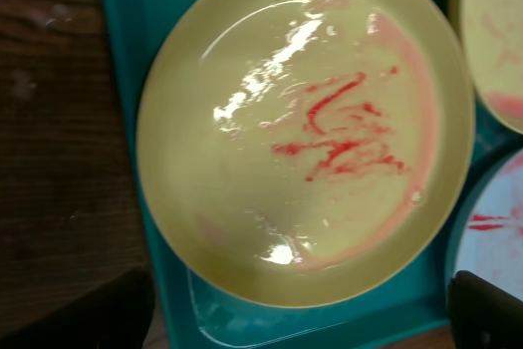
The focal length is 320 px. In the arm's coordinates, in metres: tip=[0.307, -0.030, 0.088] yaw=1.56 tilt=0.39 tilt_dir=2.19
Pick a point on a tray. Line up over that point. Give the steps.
Tray: pixel (213, 320)
Spot straight below the gripper: (249, 196)
Offset right in the image ≈ -0.023 m
Offset up in the image ≈ -0.078 m
Image right, in the arm's axes = (cos(yaw), sin(yaw)) = (cos(1.56), sin(1.56)) = (0.011, 1.000)
Image up, in the arm's axes = (-sin(yaw), cos(yaw)) = (-1.000, 0.011)
Move = offset right × image right + offset up × image up = -0.023 × (0.011, 1.000) + (-0.078) × (-1.000, 0.011) = (0.078, -0.024) m
New position = tip + move = (0.307, -0.030) + (0.078, -0.024) = (0.385, -0.054) m
Length of the move = √(0.078² + (-0.024)²) = 0.082 m
Lined up to begin with (within 0.02 m)? 0.082 ≥ 0.02, so no
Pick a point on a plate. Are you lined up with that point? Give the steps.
Plate: pixel (284, 141)
Spot straight below the gripper: (249, 196)
Offset right in the image ≈ 0.020 m
Offset up in the image ≈ 0.029 m
Image right, in the arm's axes = (cos(yaw), sin(yaw)) = (cos(1.56), sin(1.56)) = (0.011, 1.000)
Image up, in the arm's axes = (-sin(yaw), cos(yaw)) = (-1.000, 0.011)
Move = offset right × image right + offset up × image up = 0.020 × (0.011, 1.000) + 0.029 × (-1.000, 0.011) = (-0.029, 0.020) m
New position = tip + move = (0.307, -0.030) + (-0.029, 0.020) = (0.278, -0.010) m
Length of the move = √((-0.029)² + 0.020²) = 0.035 m
Lined up (within 0.02 m)? 0.035 ≥ 0.02, so no
